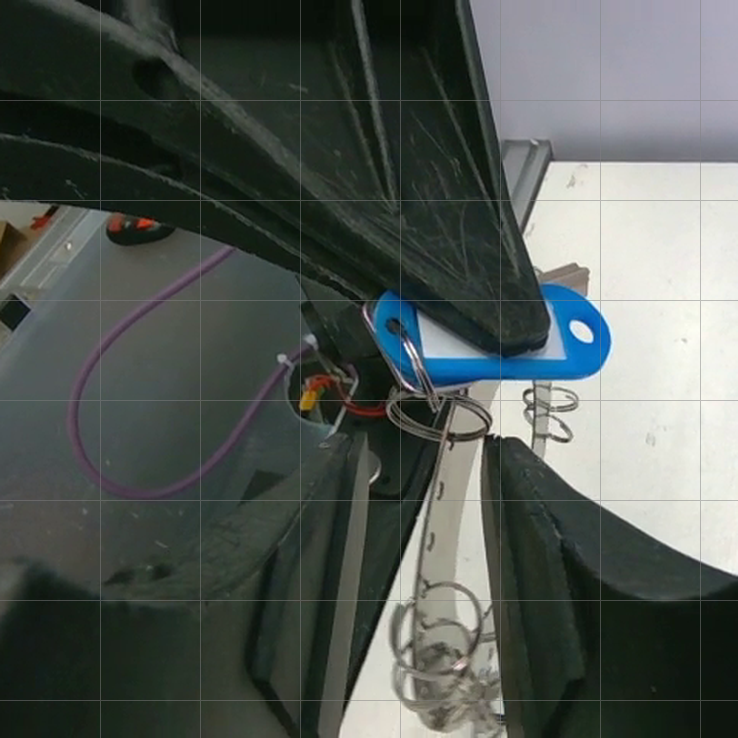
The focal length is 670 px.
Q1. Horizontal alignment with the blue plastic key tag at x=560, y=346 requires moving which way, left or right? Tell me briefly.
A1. Right for the blue plastic key tag at x=560, y=346.

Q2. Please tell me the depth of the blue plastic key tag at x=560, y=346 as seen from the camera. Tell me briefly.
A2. 13.2 cm or so.

